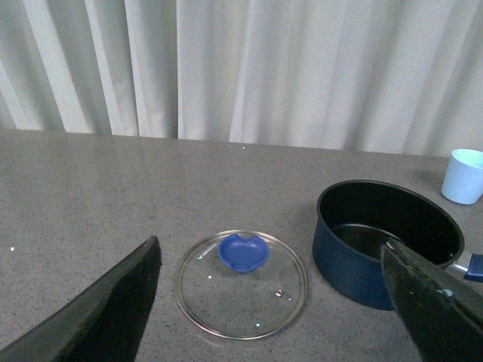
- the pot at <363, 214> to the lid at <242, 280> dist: 22.3 cm.
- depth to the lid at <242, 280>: 38.8 cm.
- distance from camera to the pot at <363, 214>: 47.4 cm.
